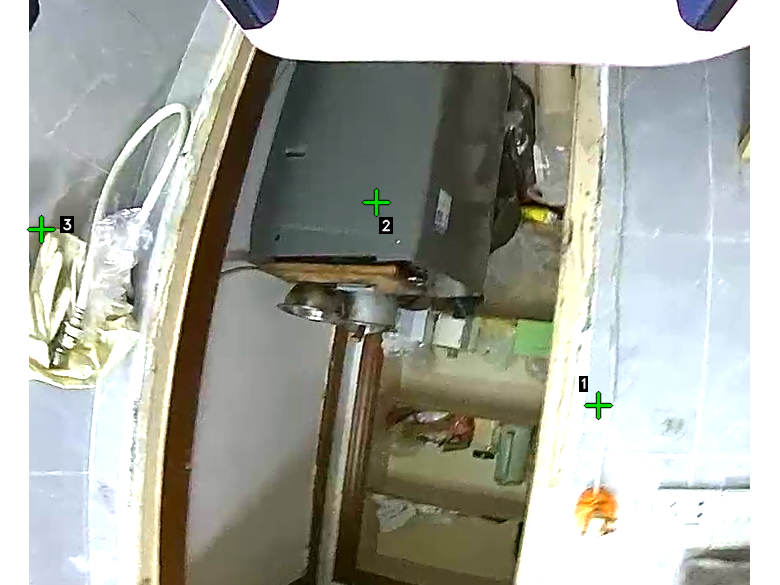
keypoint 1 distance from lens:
655 mm
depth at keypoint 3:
785 mm
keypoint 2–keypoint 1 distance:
735 mm
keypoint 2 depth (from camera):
1221 mm
